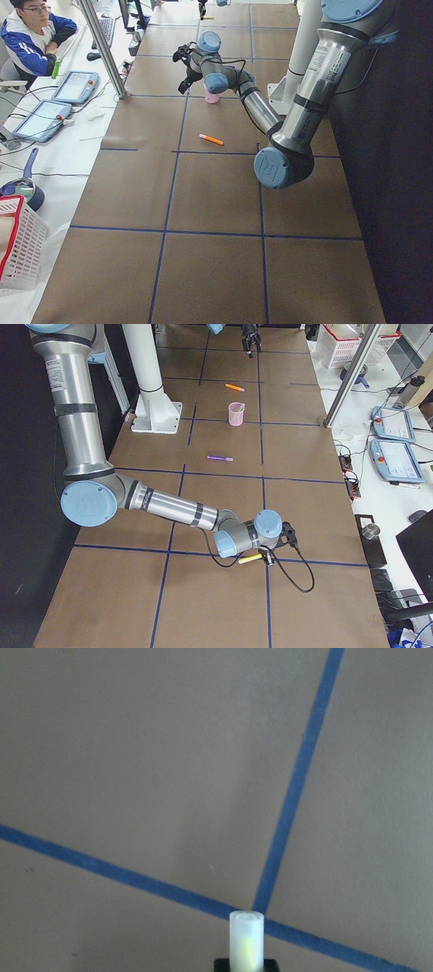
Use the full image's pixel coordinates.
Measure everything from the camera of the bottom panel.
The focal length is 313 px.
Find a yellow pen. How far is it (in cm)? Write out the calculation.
Location: (245, 942)
Edges: (229, 941), (263, 941)
Apparent size = 263 - 229 = 34 px
True size ~ 1.6 cm
Depth = focal length * true size / apparent size = 313 * 1.6 / 34 = 14.7 cm
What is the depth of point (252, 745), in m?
0.22
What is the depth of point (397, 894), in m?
0.21
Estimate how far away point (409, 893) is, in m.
0.21
